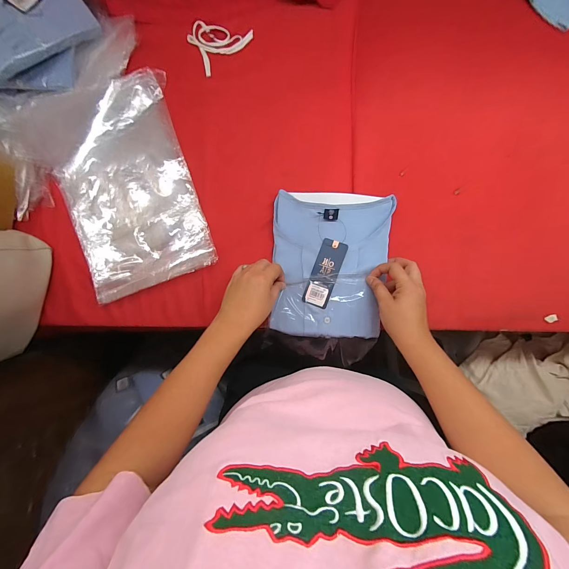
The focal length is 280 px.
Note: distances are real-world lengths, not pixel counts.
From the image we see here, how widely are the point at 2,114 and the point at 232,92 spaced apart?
438mm

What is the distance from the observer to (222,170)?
22.01 inches

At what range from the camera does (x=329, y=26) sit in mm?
545

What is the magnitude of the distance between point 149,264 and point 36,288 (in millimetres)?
211

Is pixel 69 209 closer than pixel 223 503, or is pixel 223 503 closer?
pixel 223 503

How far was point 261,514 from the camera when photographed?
18.9 centimetres

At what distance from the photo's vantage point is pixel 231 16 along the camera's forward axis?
0.56 m

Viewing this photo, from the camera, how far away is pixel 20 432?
675mm

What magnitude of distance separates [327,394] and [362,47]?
62.0cm

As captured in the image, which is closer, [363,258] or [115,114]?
[363,258]

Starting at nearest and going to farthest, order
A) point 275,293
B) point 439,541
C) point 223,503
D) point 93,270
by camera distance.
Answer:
point 439,541 → point 223,503 → point 275,293 → point 93,270

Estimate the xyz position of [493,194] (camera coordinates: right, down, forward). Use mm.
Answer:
(385, -166, 524)

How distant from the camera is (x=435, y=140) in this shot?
0.53 m

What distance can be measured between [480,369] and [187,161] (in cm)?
83.4

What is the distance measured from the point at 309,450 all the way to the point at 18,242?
63.8cm

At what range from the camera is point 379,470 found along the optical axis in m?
0.21

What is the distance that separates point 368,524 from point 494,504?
0.286ft

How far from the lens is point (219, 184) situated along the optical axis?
0.56 m

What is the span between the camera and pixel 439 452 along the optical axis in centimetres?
22.7

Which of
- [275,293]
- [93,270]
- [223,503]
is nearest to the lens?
[223,503]

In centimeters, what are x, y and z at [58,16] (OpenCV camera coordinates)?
(-39.6, -47.0, 49.9)

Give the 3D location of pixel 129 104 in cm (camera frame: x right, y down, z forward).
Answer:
(-30.5, -35.5, 56.1)
